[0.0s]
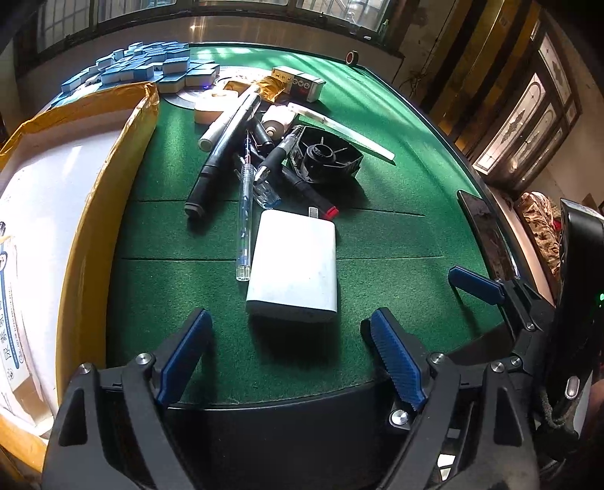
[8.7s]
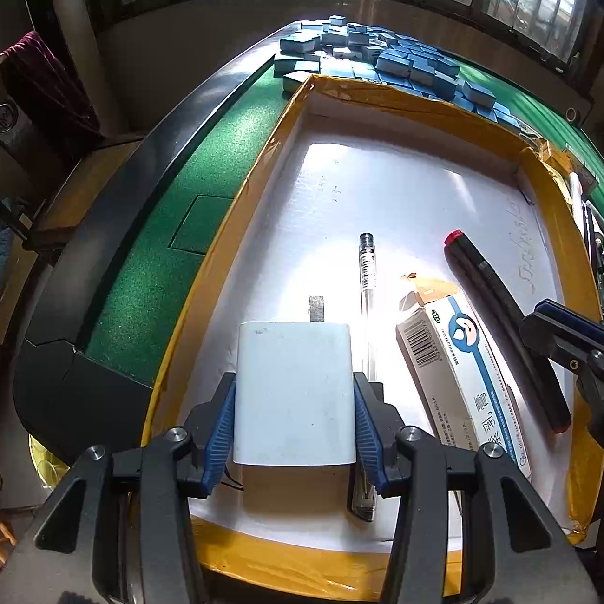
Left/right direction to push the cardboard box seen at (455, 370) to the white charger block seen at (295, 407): left.
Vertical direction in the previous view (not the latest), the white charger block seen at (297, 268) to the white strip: up.
